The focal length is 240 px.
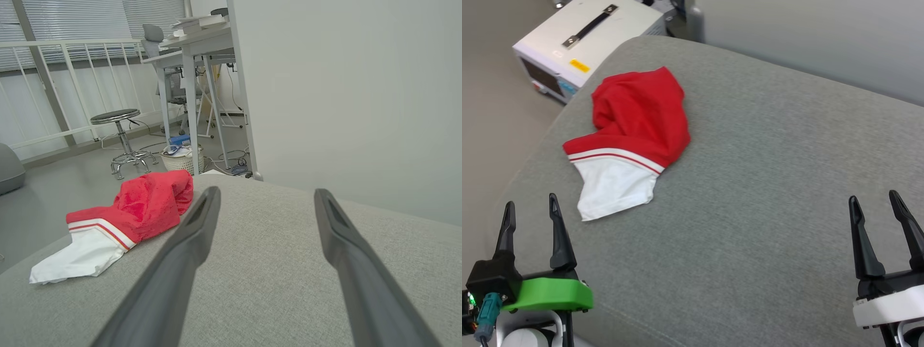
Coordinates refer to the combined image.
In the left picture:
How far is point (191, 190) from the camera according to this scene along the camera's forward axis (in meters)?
0.471

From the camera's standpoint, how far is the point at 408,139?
1.557ft

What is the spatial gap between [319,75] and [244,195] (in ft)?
1.174

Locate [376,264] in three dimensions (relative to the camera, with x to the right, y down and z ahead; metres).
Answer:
(0.042, 0.027, 0.064)

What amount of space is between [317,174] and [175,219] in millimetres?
457

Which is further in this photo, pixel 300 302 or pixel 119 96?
pixel 119 96

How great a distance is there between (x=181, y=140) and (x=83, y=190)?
0.770 meters

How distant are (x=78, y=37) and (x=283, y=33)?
2.691 meters

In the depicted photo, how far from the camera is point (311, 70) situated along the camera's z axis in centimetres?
57.4

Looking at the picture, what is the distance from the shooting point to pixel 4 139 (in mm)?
2298

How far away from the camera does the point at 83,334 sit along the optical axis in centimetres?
27.2

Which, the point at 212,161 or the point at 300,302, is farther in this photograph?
the point at 212,161

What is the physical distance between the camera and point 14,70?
2.237 meters

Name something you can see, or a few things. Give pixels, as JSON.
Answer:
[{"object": "garment", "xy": [139, 212]}]

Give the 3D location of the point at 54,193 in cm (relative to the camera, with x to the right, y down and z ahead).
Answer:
(-127.1, 14.5, 182.5)

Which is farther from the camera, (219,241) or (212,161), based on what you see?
(212,161)

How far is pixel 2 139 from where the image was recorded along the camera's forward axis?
2294mm

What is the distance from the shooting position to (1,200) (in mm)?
1897
